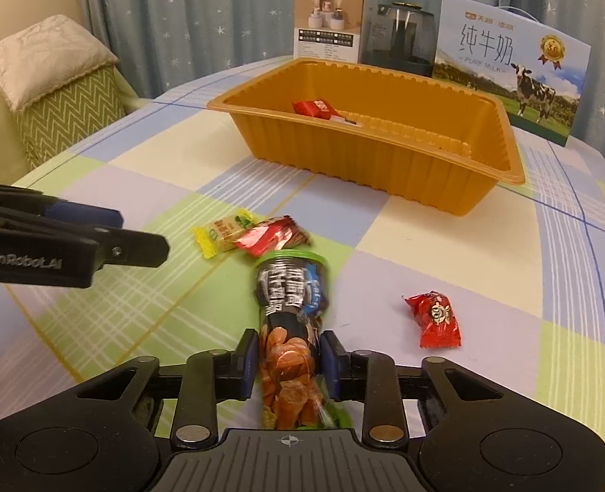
Work out how far the spot at (342, 280) is from the camera's viewpoint. [cm]
The depth is 21.0 centimeters.
Looking at this photo, is the spot at (209, 219) farther from the camera than the spot at (311, 401)? (yes/no)
Yes
distance from camera to the spot at (261, 46) (cm)?
The depth is 85.3 centimeters.
Q: distance between the spot at (261, 46) and the spot at (277, 251) (cm)?
Best guess: 90.6 centimeters.
